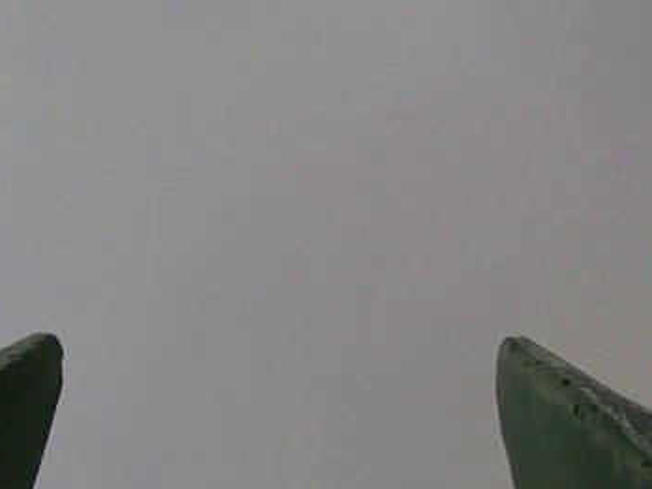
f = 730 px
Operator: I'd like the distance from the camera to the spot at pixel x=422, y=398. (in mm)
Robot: 721 mm
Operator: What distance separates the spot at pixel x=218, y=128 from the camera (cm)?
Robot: 76.2 cm
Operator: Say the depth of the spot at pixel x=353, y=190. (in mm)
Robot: 763 mm
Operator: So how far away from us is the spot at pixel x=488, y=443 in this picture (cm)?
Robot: 71.6 cm
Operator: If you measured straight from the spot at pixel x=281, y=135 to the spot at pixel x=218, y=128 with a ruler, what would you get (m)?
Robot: 0.067 m
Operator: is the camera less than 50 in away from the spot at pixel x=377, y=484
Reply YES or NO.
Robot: YES
